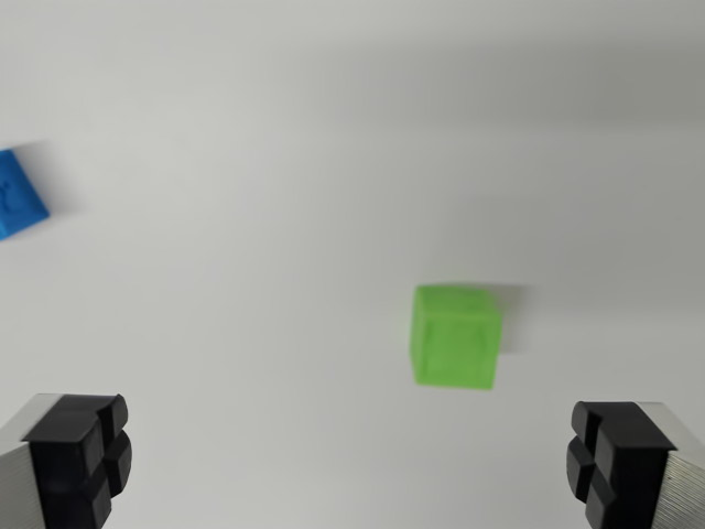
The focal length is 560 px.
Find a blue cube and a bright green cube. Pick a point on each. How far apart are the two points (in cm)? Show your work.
Blue cube: at (23, 208), depth: about 37.8 cm
Bright green cube: at (456, 327), depth: about 37.3 cm
Offset across the image: about 30.2 cm
Depth offset = 37.8 - 37.3 = 0.5 cm
Total distance = sqrt(offset across the image^2 + depth offset^2) = sqrt(30.2^2 + 0.5^2) = 30.2 cm
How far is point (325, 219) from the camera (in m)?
0.403
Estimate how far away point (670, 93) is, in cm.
37.4
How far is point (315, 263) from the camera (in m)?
0.413
